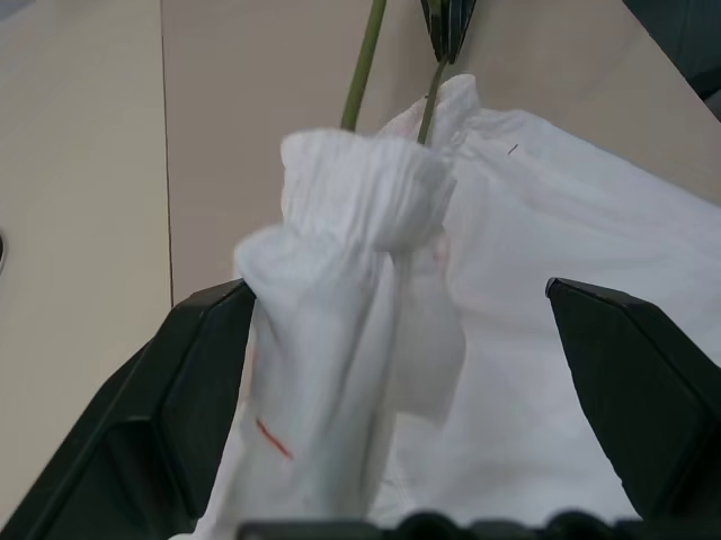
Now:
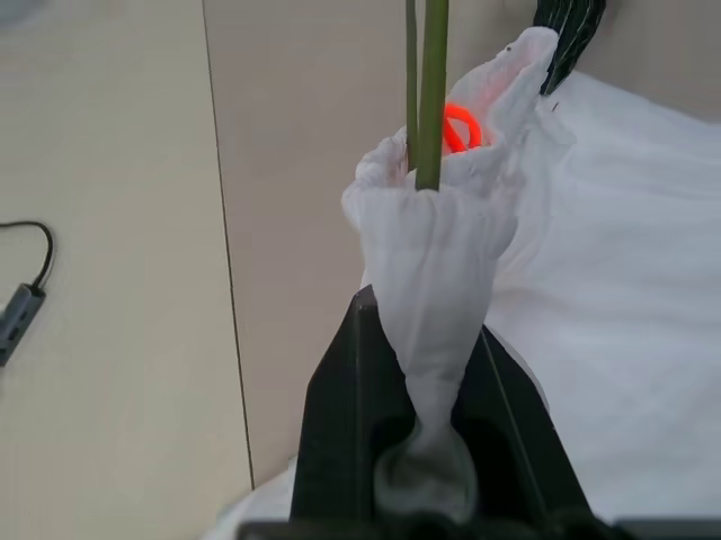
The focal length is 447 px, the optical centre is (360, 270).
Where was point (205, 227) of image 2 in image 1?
[158, 239]
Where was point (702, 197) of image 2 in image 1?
[599, 215]
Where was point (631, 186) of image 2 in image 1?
[540, 204]
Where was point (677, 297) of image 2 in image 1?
hidden
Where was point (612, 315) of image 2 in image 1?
[521, 321]
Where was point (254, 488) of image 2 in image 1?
hidden
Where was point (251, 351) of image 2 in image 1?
hidden
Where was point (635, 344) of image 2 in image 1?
[540, 347]
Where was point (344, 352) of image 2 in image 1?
on the gripper
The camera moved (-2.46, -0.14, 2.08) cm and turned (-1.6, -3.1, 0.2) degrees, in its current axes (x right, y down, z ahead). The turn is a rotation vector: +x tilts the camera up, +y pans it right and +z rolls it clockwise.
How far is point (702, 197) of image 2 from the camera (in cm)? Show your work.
Match in image 1: (599, 215)
Lens distortion: small
With the camera's turn undone = (599, 215) rotated by (1.6, 3.1, -0.2) degrees = (632, 199)
Shift in x = 632 − 702 = -70 px
Pixels from centre = 632 − 360 = 272 px
Depth = (focal length × move right − pixels from centre × move ahead) ÷ shift = (447 × (-2.46) − 272 × 2.08) ÷ (-70) = (-1099.62 − 565.76) ÷ (-70) = -1665.38 ÷ (-70) = 23.8 cm
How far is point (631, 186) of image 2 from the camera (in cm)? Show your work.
Match in image 1: (540, 204)
Lens distortion: small
With the camera's turn undone = (540, 204) rotated by (1.6, 3.1, -0.2) degrees = (569, 189)
Shift in x = 569 − 631 = -62 px
Pixels from centre = 569 − 360 = 209 px
Depth = (focal length × move right − pixels from centre × move ahead) ÷ shift = (447 × (-2.46) − 209 × 2.08) ÷ (-62) = (-1099.62 − 434.72) ÷ (-62) = -1534.34 ÷ (-62) = 24.7 cm
